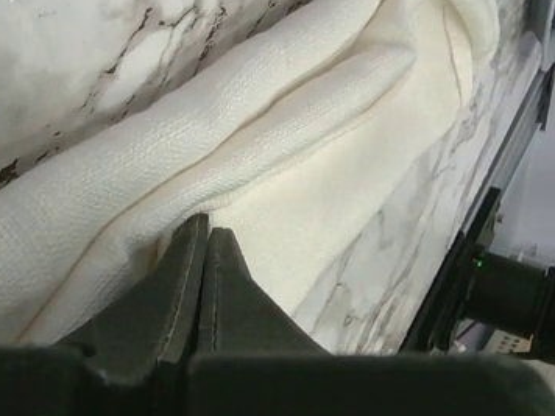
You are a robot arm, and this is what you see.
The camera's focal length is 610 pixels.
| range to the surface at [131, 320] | 9 cm |
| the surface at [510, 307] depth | 52 cm |
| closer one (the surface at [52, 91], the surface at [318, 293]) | the surface at [52, 91] |
